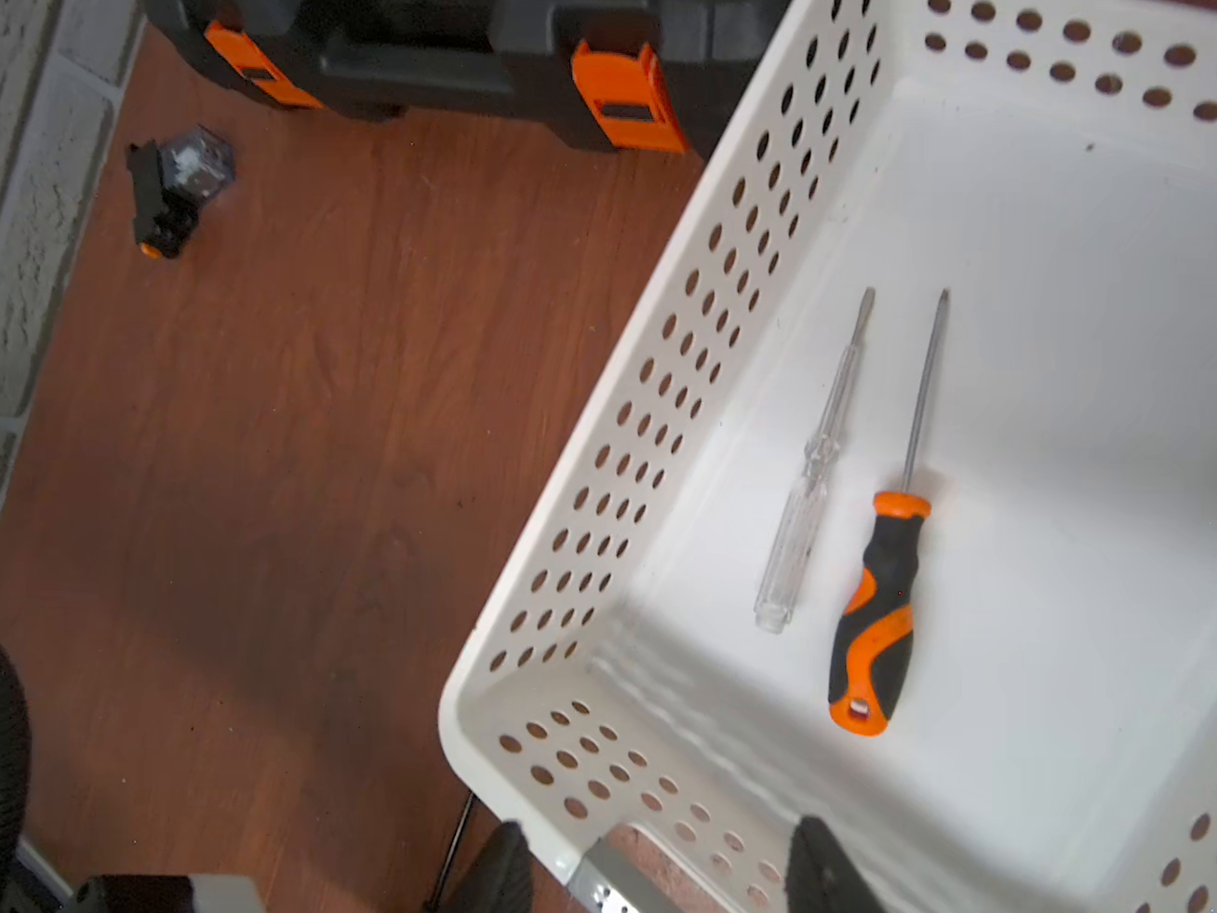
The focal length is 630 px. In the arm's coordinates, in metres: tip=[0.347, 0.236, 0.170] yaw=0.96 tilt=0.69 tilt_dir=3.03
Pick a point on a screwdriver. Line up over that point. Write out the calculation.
Screwdriver: pixel (871, 653)
Where the gripper would land: (807, 688)
Offset right in the image ≈ 0.025 m
Offset up in the image ≈ 0.014 m
Image right, in the arm's axes = (cos(yaw), sin(yaw)) = (cos(0.96), sin(0.96)) = (0.574, 0.819)
Image up, in the arm's axes = (-sin(yaw), cos(yaw)) = (-0.819, 0.574)
Move = offset right · image right + offset up · image up = 0.025 · (0.574, 0.819) + 0.014 · (-0.819, 0.574) = (0.003, 0.029) m
Goal = tip + move = (0.347, 0.236) + (0.003, 0.029) = (0.350, 0.265) m
Distance to move = √(0.003² + 0.029²) = 0.029 m
Lined up to begin with (within 0.02 m)? 0.029 ≥ 0.02, so no
